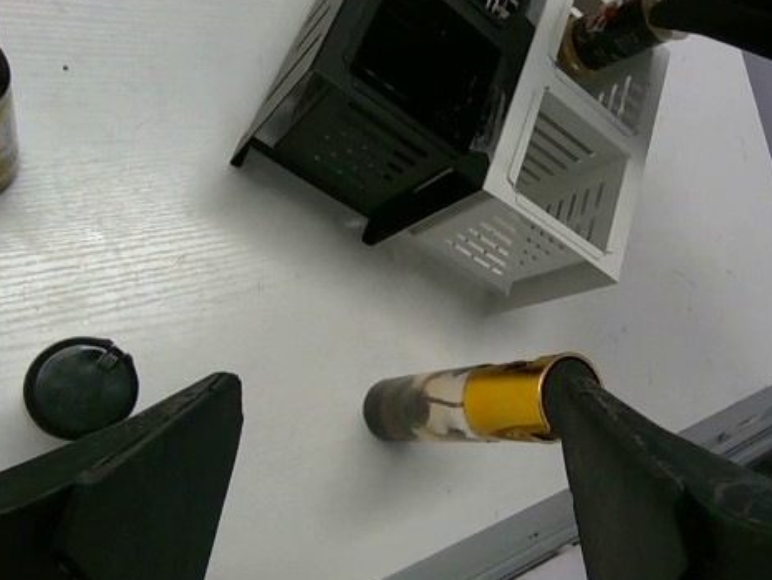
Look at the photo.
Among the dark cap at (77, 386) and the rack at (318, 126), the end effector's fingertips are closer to the dark cap.
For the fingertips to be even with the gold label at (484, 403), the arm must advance 4 inches.
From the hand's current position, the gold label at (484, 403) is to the right.
